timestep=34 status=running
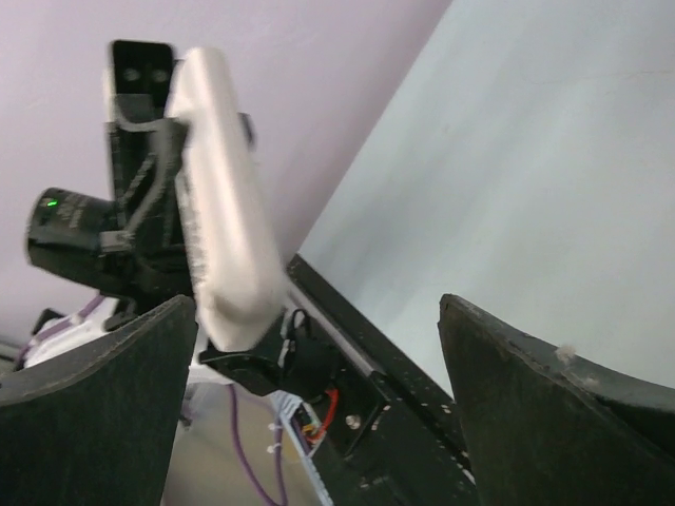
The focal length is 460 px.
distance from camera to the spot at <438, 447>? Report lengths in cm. Roughly 36.4 centimetres.
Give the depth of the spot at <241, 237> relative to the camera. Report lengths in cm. Roughly 14.9 centimetres.
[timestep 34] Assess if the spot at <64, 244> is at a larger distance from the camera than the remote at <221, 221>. Yep.
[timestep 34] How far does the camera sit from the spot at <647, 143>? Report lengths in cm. Roughly 34.7 centimetres.
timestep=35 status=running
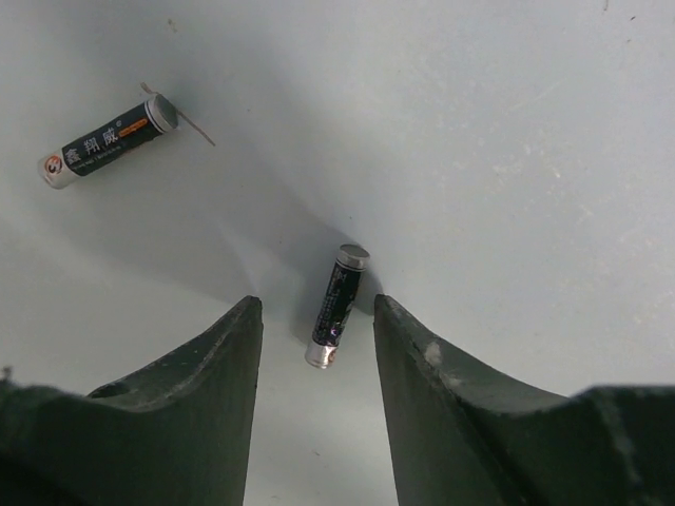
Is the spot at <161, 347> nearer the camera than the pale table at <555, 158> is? Nope.
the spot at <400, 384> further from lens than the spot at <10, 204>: Nope.
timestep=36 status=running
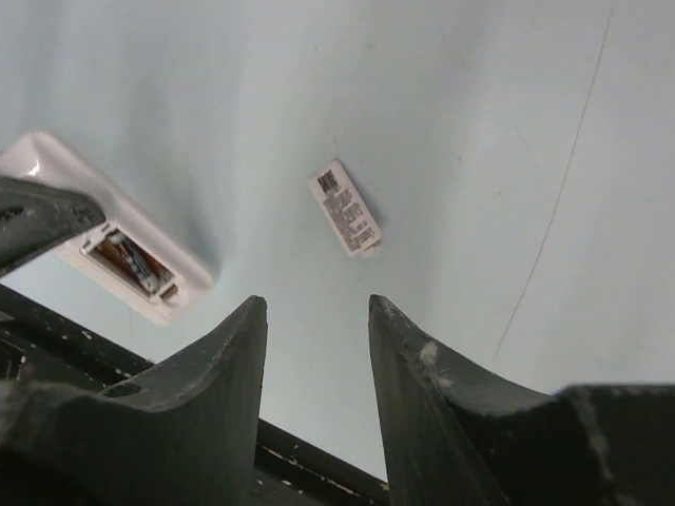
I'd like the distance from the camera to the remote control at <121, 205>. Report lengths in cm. Roughly 23.6 centimetres.
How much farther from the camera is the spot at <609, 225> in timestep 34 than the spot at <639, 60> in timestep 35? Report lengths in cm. 21.9 centimetres.
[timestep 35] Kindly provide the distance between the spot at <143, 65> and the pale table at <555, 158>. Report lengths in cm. Roughly 11.8 centimetres.
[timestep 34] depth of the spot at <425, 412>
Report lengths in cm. Roughly 39.6 centimetres.
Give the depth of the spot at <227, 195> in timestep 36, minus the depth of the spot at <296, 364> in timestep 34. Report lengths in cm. -15.3 centimetres.
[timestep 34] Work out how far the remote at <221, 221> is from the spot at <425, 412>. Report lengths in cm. Roughly 30.7 centimetres.
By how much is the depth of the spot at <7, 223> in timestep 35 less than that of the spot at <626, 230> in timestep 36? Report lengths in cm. 9.1 centimetres.
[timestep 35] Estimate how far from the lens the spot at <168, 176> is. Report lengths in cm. Roughly 13.3 centimetres.
